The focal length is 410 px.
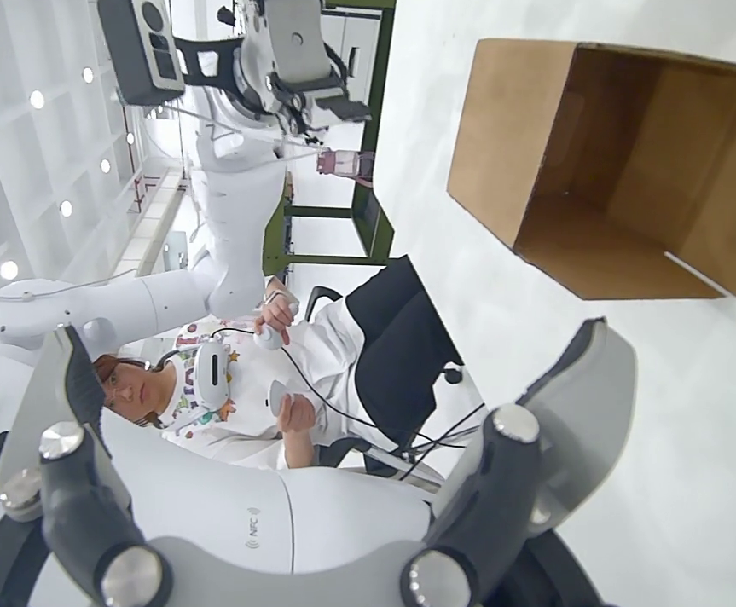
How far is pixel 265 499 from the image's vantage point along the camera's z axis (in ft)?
1.301

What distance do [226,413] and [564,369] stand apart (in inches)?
35.40

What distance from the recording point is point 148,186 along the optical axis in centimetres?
661.1

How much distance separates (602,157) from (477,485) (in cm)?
22.9

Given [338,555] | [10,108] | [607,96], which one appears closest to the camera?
[607,96]

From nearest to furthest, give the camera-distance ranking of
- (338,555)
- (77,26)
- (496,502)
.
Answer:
(496,502)
(338,555)
(77,26)

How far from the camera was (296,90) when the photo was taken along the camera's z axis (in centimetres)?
25.0

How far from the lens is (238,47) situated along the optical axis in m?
0.302

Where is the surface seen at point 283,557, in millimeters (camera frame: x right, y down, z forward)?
(-78, 234, 359)

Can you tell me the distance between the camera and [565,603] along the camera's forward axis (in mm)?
70

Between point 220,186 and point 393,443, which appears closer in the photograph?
point 220,186

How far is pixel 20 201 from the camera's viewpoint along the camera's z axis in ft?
14.137

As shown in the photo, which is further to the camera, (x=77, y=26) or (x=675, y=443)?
(x=77, y=26)

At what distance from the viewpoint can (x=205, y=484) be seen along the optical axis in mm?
380

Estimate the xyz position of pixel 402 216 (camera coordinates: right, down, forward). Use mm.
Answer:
(43, -118, 556)

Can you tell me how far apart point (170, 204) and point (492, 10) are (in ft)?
23.677

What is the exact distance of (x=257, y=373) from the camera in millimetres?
907

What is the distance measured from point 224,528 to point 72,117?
23.001 ft

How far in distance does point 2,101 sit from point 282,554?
6.054 meters

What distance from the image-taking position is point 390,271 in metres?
0.901

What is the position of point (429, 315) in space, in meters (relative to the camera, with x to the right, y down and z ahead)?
(0.109, 0.022, 0.776)

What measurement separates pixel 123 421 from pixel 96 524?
39.3 centimetres

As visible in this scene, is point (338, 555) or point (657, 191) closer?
point (657, 191)
